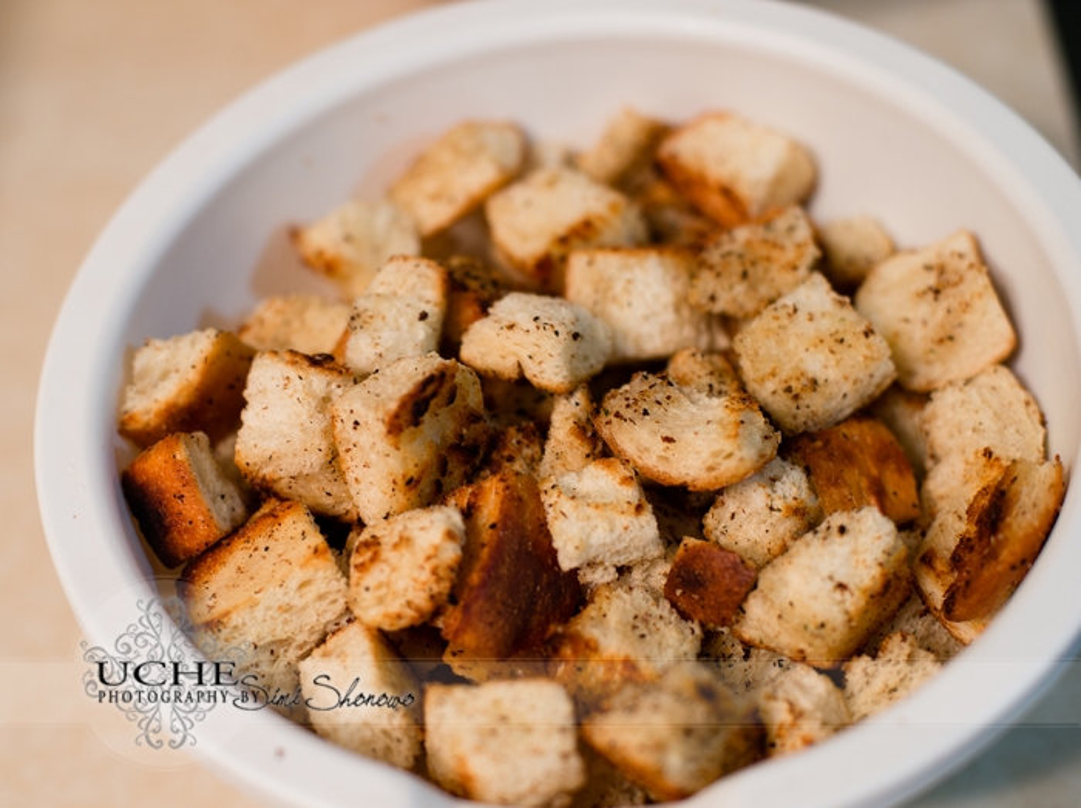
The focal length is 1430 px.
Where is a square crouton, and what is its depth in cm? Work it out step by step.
Location: (266, 597)
Opposite edges: (252, 683), (281, 502)
Span in pixels = √((281 - 252)² + (683 - 502)²) = 183 px
Real span ≈ 2.4 cm
Depth = focal length × real span / span in pixels = 1430 × 2.4 / 183 = 18.8 cm
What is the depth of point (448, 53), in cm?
23.4
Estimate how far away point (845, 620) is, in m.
0.180
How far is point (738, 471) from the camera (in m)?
0.184
